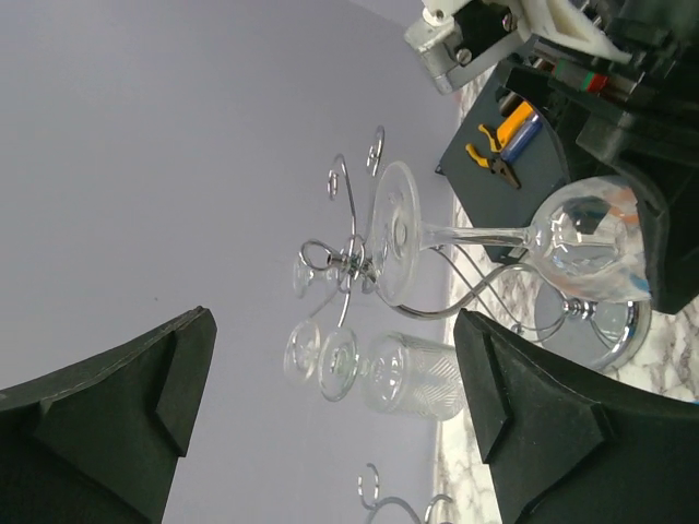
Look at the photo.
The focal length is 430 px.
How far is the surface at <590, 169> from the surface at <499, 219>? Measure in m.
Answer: 0.402m.
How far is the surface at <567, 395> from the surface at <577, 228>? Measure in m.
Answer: 0.164m.
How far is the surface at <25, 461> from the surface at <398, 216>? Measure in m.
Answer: 0.168m.
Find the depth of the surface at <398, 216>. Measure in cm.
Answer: 20.8cm.
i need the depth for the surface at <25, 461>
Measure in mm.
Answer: 67mm.
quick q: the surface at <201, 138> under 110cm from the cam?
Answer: Yes.
